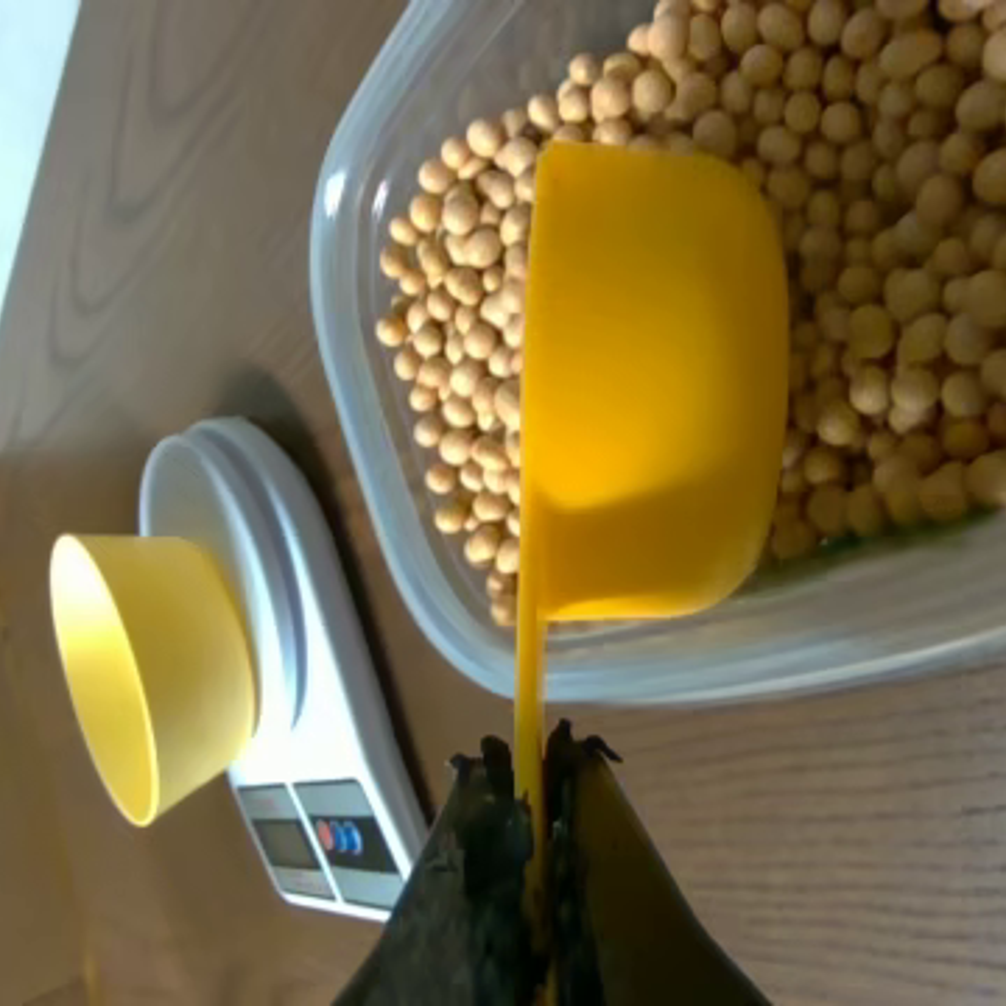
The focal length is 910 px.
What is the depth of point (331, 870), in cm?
38.6
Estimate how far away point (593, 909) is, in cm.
6.3
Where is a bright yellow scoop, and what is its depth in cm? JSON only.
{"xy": [655, 373], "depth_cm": 10.1}
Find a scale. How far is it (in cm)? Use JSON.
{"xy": [319, 772], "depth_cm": 36.4}
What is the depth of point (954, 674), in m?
0.175
